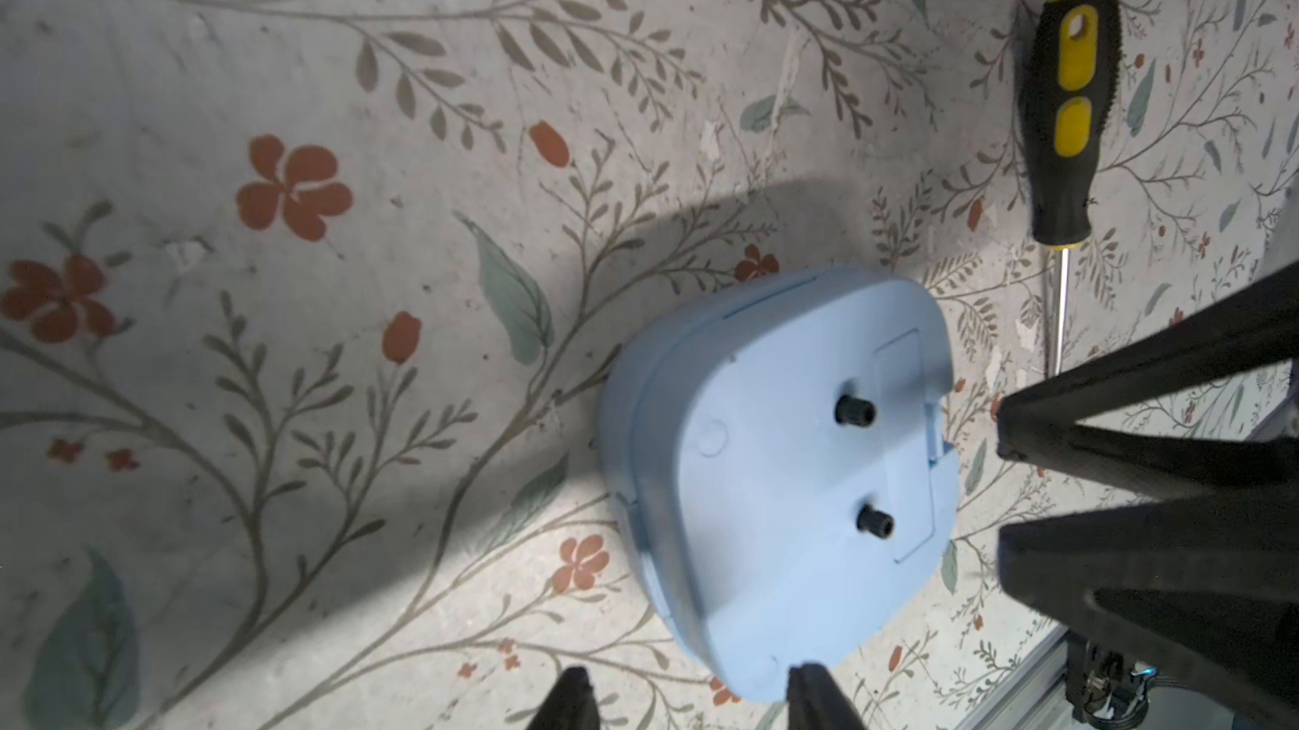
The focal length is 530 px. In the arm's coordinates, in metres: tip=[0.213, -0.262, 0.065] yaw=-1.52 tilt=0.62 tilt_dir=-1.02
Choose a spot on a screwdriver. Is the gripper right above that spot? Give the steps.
Screwdriver: pixel (1070, 80)
Going straight down, the gripper lands at: (587, 575)
Offset right in the image ≈ 0.165 m
Offset up in the image ≈ 0.131 m
Image right, in the arm's axes = (cos(yaw), sin(yaw)) = (cos(-1.52), sin(-1.52)) = (0.051, -0.999)
Image up, in the arm's axes = (-sin(yaw), cos(yaw)) = (0.999, 0.051)
Move = offset right × image right + offset up × image up = 0.165 × (0.051, -0.999) + 0.131 × (0.999, 0.051) = (0.139, -0.158) m
New position = tip + move = (0.213, -0.262) + (0.139, -0.158) = (0.352, -0.420) m
Distance to move = √(0.139² + (-0.158)²) = 0.210 m
Lined up (within 0.02 m)? 0.210 ≥ 0.02, so no
